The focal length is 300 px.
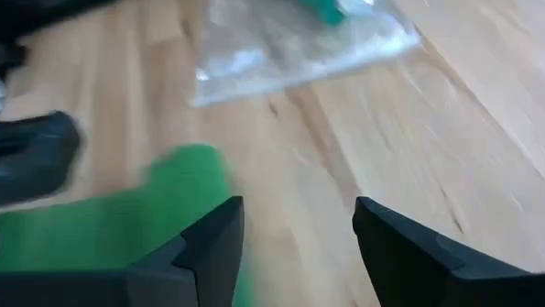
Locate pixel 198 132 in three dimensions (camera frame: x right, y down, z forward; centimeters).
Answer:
(-5.3, -1.5, 21.3)

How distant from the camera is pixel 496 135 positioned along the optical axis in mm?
166

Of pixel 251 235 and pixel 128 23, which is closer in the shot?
pixel 251 235

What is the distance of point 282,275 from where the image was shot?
15.5cm

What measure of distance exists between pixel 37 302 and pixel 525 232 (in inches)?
7.25

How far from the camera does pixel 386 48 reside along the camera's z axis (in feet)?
0.682

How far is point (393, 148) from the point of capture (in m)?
0.176

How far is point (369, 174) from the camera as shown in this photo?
171 mm

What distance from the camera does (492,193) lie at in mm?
152

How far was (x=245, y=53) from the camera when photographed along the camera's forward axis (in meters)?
0.236

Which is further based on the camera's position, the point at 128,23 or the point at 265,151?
the point at 128,23

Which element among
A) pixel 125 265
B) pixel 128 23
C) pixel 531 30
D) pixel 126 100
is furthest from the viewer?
pixel 128 23

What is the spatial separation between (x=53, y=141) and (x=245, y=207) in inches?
3.96

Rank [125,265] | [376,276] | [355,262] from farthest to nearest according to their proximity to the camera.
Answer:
[125,265]
[355,262]
[376,276]

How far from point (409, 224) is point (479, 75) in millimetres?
158

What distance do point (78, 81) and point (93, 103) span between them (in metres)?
0.041

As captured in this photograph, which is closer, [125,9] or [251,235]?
[251,235]

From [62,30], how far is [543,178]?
0.433m

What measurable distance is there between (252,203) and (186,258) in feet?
0.380

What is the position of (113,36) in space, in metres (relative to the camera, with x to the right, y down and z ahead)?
(-0.159, -0.117, 0.296)

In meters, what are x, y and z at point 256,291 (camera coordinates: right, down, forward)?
(-0.009, 0.072, 0.153)

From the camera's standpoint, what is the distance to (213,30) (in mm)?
260

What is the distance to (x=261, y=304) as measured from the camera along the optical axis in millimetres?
150
